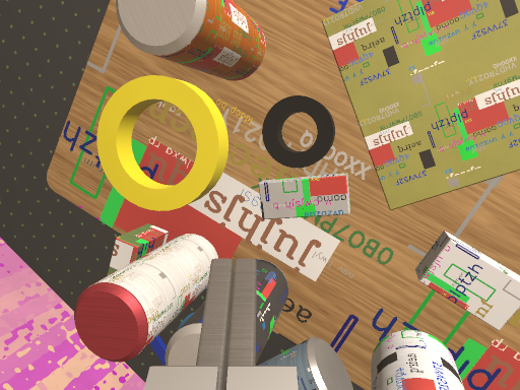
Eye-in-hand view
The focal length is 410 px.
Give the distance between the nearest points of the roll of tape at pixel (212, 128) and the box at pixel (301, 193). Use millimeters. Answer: 37mm
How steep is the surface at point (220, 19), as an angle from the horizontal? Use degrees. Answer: 90 deg
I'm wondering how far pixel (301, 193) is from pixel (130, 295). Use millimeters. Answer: 149mm
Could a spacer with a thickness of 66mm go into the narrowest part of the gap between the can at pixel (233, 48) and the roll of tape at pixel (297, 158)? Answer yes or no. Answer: No
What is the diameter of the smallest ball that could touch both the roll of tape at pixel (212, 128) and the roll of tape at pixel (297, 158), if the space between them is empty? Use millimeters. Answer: 36mm
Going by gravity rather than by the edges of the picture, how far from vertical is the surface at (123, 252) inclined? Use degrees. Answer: 90 deg
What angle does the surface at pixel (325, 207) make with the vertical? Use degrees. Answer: 90 deg
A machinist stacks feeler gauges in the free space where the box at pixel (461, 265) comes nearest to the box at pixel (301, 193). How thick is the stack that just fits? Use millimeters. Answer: 68mm
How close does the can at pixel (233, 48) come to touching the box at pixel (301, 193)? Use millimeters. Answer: 86mm
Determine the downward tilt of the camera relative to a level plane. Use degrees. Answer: 73 deg
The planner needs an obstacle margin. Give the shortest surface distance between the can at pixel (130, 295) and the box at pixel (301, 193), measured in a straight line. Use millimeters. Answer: 58mm
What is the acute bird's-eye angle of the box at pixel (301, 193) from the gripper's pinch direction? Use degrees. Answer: 7 deg
